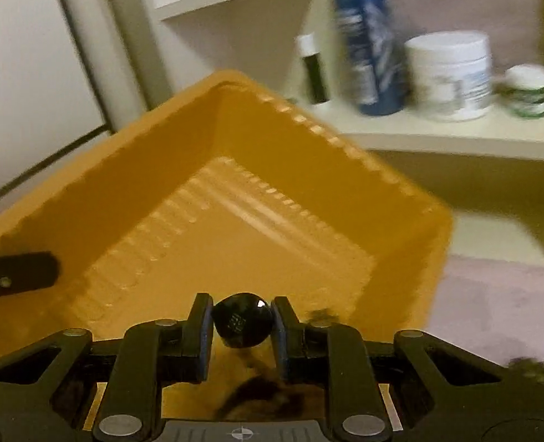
Euclidean point 61,87–the tray located at 242,177: 0.320 m
distant one of point 84,35, the tray located at 242,177: point 84,35
distance to point 211,115 minus distance to point 84,357: 0.217 m
point 61,87 distance from viewpoint: 0.467 m
point 366,77 camera range: 0.299 m
Euclidean distance point 366,77 to point 84,357: 0.285 m
dist point 67,79 to point 268,263: 0.389 m
camera-to-point 268,263 distance: 0.284 m
